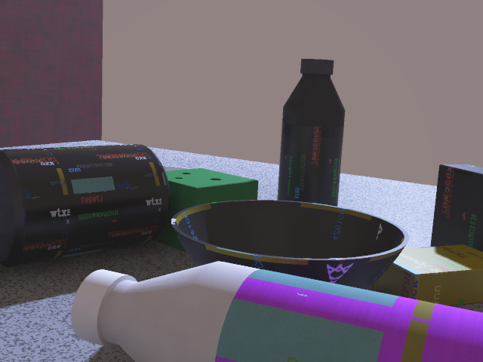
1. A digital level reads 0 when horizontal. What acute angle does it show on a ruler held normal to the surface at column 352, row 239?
approximately 33 deg
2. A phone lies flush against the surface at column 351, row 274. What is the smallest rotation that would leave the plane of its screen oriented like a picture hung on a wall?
approximately 31 deg
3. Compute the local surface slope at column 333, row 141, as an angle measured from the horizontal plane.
approximately 90 deg
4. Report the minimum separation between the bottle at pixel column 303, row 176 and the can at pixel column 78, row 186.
approximately 152 mm
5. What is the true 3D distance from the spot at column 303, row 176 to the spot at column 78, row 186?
approximately 227 mm
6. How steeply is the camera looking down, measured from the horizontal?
approximately 10 deg
